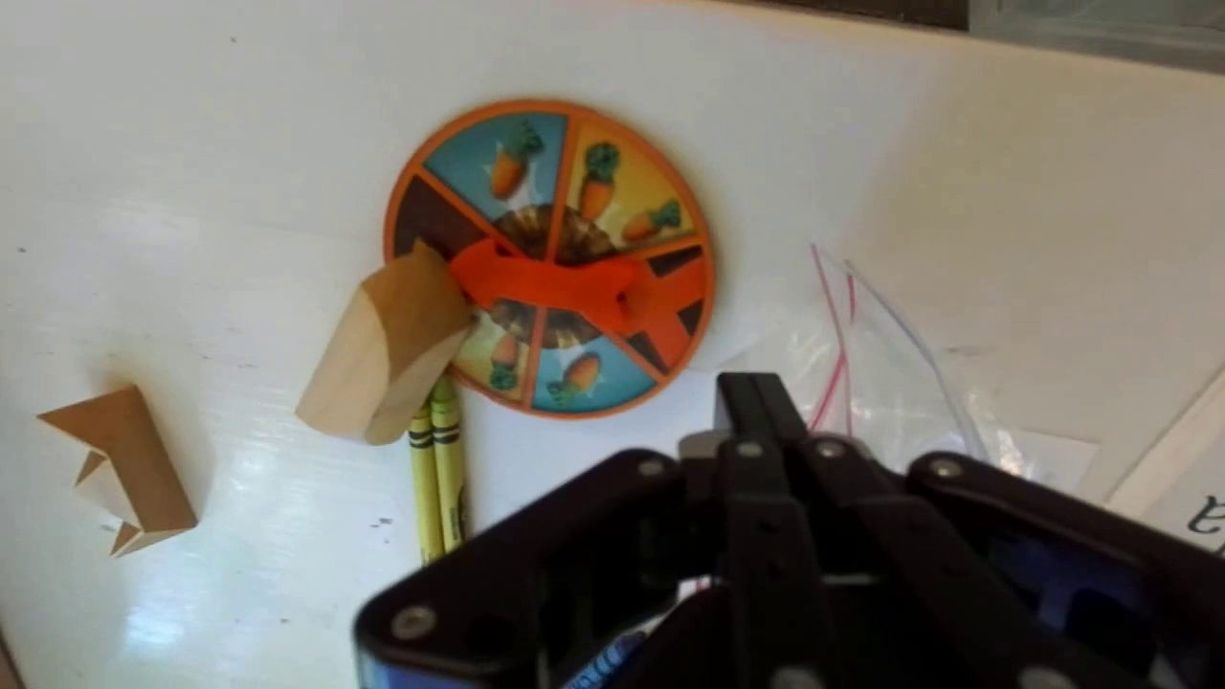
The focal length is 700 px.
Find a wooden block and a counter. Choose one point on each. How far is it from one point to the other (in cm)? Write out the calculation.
Wooden block: pixel (384, 348), depth ≈ 18.9 cm
Counter: pixel (239, 123), depth ≈ 19.5 cm
Offset in the image plane ≈ 7.5 cm
Depth offset = 19.5 - 18.9 = 0.6 cm
Straight-line distance = sqrt(offset in the image plane^2 + depth offset^2) = sqrt(7.5^2 + 0.6^2) = 7.5 cm
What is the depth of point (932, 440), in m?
0.21
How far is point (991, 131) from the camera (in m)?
0.17
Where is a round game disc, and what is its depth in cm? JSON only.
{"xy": [536, 225], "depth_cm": 19.4}
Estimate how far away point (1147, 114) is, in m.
0.16
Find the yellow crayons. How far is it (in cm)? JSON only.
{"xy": [429, 478], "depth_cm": 23.6}
